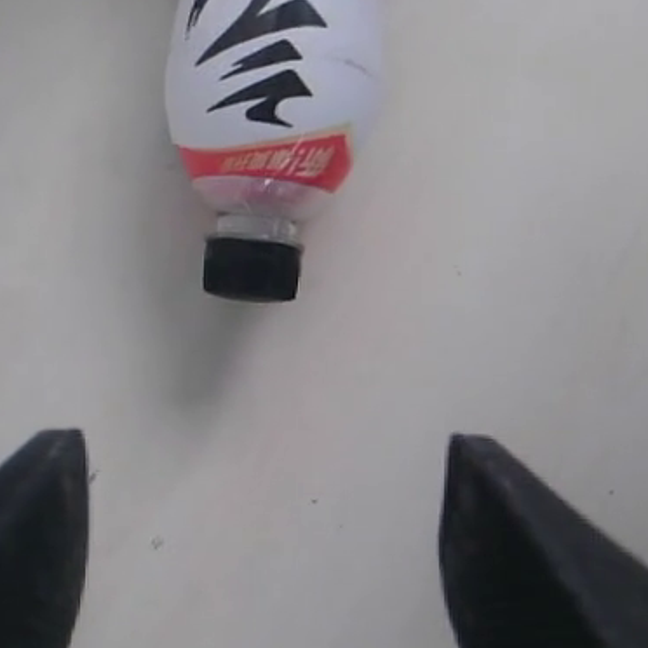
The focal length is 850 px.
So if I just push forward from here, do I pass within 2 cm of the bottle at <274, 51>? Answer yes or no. No
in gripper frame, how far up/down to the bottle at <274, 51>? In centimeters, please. Up 4 cm
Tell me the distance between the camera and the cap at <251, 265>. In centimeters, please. About 26 cm
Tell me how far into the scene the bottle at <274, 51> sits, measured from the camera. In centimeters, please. About 24 cm
